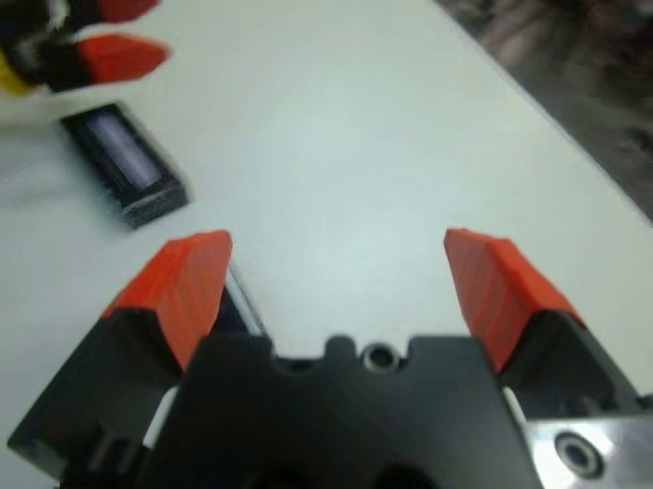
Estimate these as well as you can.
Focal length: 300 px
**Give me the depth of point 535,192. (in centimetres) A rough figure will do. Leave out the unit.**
39

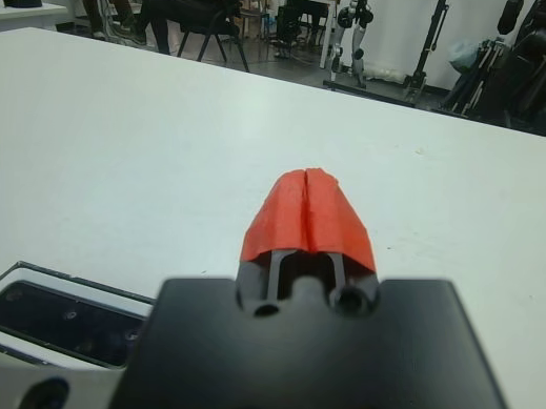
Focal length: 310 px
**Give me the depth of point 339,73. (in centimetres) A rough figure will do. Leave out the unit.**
329

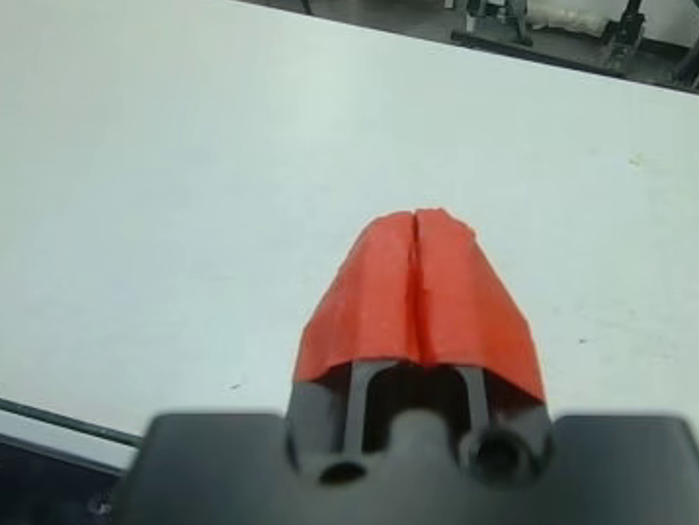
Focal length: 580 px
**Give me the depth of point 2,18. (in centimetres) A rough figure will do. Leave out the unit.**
57

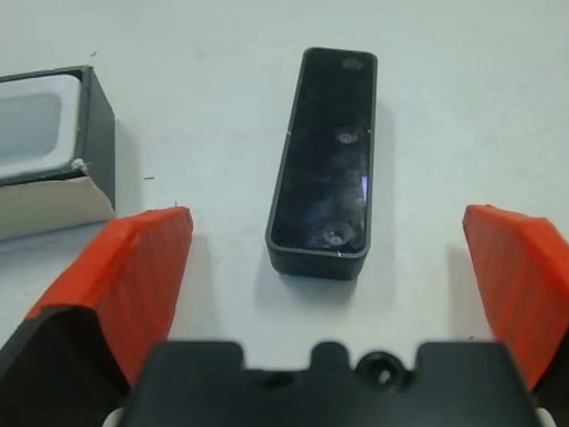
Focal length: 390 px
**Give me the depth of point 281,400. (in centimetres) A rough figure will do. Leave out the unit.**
5

